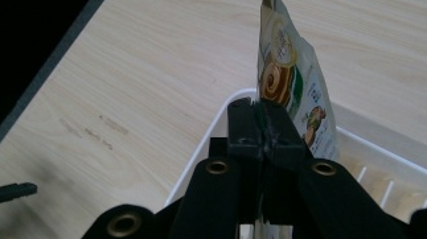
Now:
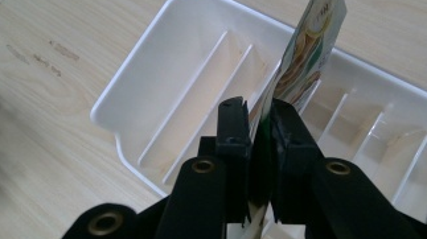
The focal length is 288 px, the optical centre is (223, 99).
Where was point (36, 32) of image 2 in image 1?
[86, 107]
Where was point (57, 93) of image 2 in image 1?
[109, 165]
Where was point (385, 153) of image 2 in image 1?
hidden
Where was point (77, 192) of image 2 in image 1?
out of view
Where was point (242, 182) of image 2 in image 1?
on the gripper
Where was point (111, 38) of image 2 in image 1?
[158, 113]
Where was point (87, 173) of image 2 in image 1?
out of view
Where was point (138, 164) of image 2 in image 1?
out of view
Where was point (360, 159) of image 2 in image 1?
hidden
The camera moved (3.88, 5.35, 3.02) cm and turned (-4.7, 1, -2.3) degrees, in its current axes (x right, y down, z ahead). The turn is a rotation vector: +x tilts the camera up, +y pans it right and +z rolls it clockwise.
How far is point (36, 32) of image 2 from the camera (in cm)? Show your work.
Match in image 1: (86, 107)
Lens distortion: small
Corrected for the turn = (86, 107) rotated by (4.7, -1, 2.3) degrees = (80, 78)
Parallax in y = 78 - 32 = 46 px
Pixels from centre = 78 - 99 = -21 px
Depth = (focal length × move down - pixels from centre × move ahead) / parallax = (288 × 5.35 - (-21) × 3.02) / 46 = (1540.8 - (-63.42)) / 46 = 1604.22 / 46 = 34.9 cm
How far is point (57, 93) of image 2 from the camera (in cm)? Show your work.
Match in image 1: (109, 165)
Lens distortion: small
Corrected for the turn = (109, 165) rotated by (4.7, -1, 2.3) degrees = (103, 136)
Parallax in x = 103 - 57 = 46 px
Pixels from centre = 103 - 223 = -120 px
Depth = (focal length × move right - pixels from centre × move ahead) / parallax = (288 × 3.88 - (-120) × 3.02) / 46 = (1117.44 - (-362.4)) / 46 = 1479.84 / 46 = 32.2 cm
